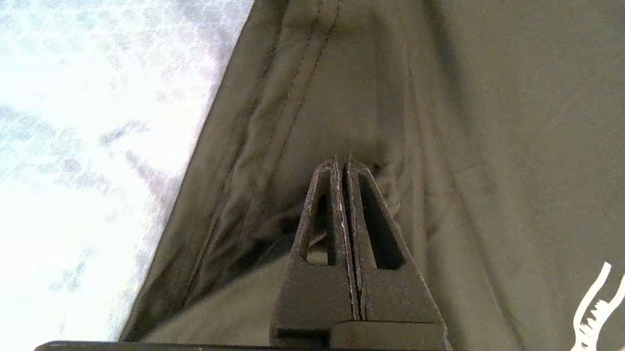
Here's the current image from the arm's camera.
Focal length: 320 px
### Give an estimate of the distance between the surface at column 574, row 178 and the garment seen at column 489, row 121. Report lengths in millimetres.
78 mm

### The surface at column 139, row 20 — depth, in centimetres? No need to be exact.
11 cm

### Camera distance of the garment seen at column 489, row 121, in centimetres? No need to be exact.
16 cm

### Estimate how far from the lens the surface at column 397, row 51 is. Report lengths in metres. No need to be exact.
0.14 m

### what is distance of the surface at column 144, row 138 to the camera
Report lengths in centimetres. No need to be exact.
12 cm

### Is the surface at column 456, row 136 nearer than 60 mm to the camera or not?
Nope

